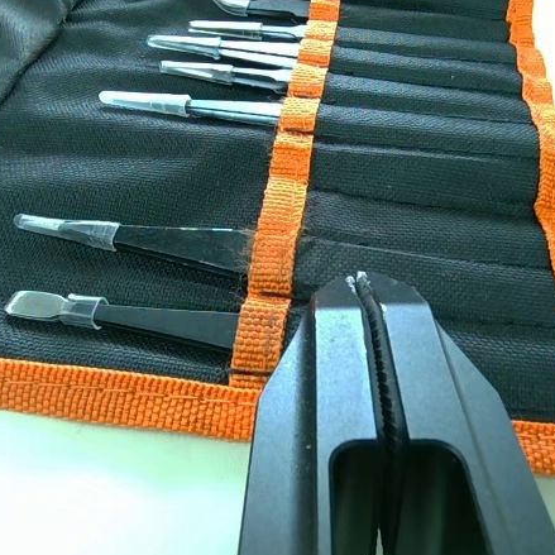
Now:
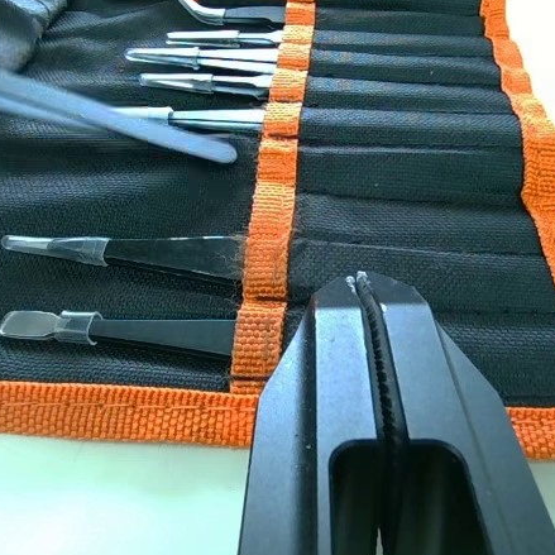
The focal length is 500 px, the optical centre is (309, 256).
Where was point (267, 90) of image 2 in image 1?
[286, 84]
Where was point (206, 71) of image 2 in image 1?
[226, 62]
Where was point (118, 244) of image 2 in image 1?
[128, 230]
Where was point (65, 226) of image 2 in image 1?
[76, 209]
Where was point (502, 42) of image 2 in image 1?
[526, 49]
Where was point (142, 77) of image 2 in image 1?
[162, 64]
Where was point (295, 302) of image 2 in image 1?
[299, 300]
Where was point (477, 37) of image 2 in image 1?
[501, 43]
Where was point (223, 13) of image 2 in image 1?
[247, 4]
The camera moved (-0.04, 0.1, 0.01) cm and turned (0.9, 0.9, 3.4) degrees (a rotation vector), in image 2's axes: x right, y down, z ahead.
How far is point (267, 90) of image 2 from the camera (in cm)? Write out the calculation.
Match in image 1: (286, 84)
Lens distortion: small
Without the rotation = (286, 84) rotated by (-0.9, -0.9, -3.4) degrees = (268, 94)
Parallax in y = 94 − 90 = 4 px, too small to triangulate
Depth ≈ 14.9 cm
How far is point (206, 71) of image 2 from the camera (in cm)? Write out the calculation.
Match in image 1: (226, 62)
Lens distortion: small
Without the rotation = (226, 62) rotated by (-0.9, -0.9, -3.4) degrees = (207, 76)
Parallax in y = 76 − 71 = 5 px, too small to triangulate
Depth ≈ 15.7 cm
